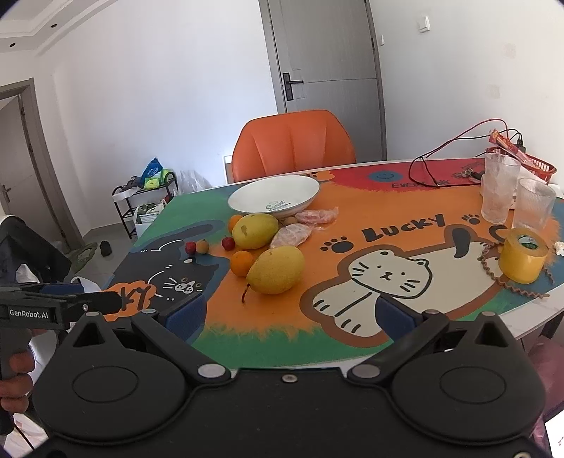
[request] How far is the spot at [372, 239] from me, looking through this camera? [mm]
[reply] 428 mm.
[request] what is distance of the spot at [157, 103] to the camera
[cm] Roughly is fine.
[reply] That's 182 cm.
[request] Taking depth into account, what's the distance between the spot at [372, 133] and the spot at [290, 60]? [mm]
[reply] Around 904 mm, point to point.
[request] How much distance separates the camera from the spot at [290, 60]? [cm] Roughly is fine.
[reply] It's 173 cm away.
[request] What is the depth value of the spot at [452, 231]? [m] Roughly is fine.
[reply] It's 0.40 m away.
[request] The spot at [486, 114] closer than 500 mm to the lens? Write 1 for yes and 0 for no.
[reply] 0
